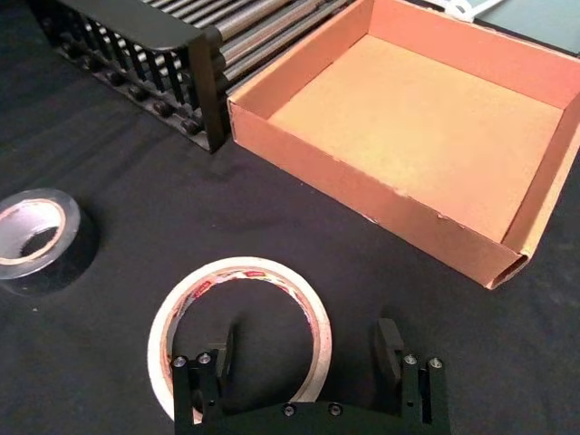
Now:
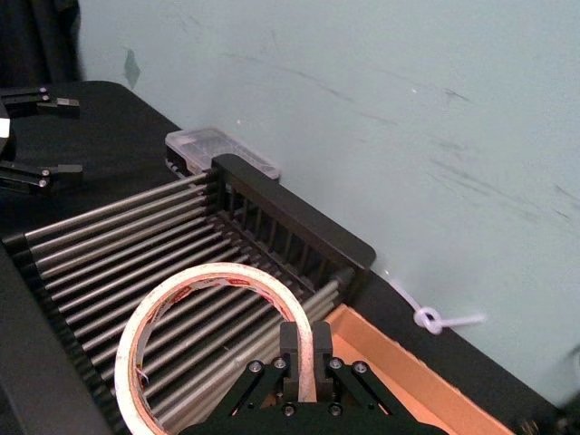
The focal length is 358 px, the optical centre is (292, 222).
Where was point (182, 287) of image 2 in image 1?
moved
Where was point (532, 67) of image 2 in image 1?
out of view
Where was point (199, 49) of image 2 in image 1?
out of view
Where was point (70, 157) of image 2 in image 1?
out of view
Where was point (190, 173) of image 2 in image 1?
out of view
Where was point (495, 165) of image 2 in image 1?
out of view
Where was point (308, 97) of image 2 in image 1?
out of view
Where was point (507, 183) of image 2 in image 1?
out of view
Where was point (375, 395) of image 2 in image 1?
on the gripper
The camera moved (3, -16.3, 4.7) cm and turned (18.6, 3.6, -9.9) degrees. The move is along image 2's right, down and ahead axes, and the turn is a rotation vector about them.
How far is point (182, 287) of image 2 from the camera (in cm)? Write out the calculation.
Same point in image 1: it moved, so can't triangulate
Depth by eye ≈ 18.5 cm
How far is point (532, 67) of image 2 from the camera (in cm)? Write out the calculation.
Same point in image 1: out of view, so can't triangulate
Depth by eye ≈ 25.5 cm
